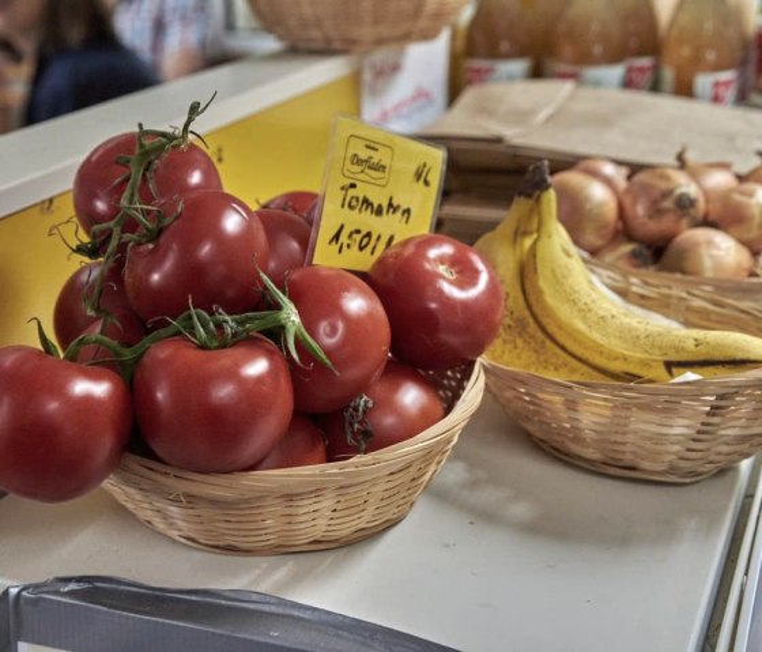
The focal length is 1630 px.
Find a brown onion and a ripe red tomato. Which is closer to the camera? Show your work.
Brown onion: pixel (706, 255), depth ~ 121.0 cm
Ripe red tomato: pixel (212, 403), depth ~ 81.4 cm
Comparison: 81.4 < 121.0
Closer to the camera: ripe red tomato
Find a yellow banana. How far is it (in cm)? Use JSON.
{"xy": [517, 313], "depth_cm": 108.7}
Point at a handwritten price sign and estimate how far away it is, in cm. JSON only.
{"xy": [374, 193], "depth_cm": 97.6}
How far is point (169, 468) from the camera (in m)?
0.841
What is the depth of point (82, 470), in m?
0.816
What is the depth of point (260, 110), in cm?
132.8
